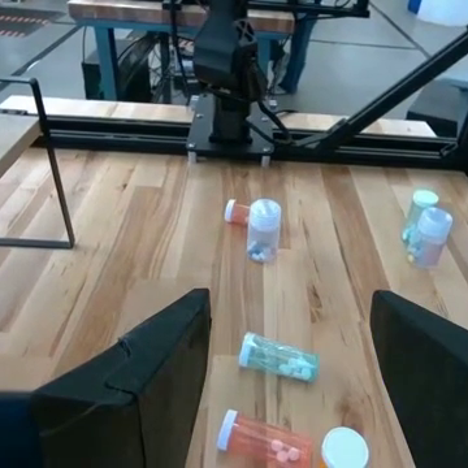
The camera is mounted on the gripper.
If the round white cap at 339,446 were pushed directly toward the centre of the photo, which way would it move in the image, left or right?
left
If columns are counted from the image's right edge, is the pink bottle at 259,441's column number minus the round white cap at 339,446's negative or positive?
positive
